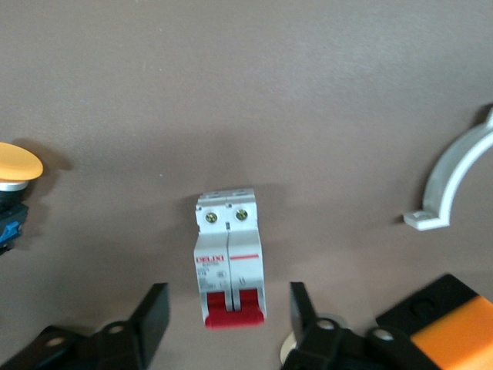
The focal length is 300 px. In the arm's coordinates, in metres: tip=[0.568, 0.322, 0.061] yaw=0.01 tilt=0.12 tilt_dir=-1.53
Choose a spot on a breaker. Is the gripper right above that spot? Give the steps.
Breaker: pixel (228, 257)
Where the gripper would land: (228, 294)
Offset right in the image ≈ 0.000 m
Offset up in the image ≈ 0.024 m
Image right, in the arm's axes = (cos(yaw), sin(yaw)) = (cos(0.01), sin(0.01)) = (1.000, 0.010)
Image up, in the arm's axes = (-sin(yaw), cos(yaw)) = (-0.010, 1.000)
Move = offset right · image right + offset up · image up = 0.000 · (1.000, 0.010) + 0.024 · (-0.010, 1.000) = (0.000, 0.024) m
New position = tip + move = (0.568, 0.322) + (0.000, 0.024) = (0.568, 0.346) m
Distance to move = √(0.000² + 0.024²) = 0.024 m
Lined up (within 0.02 m)? 0.024 ≥ 0.02, so no
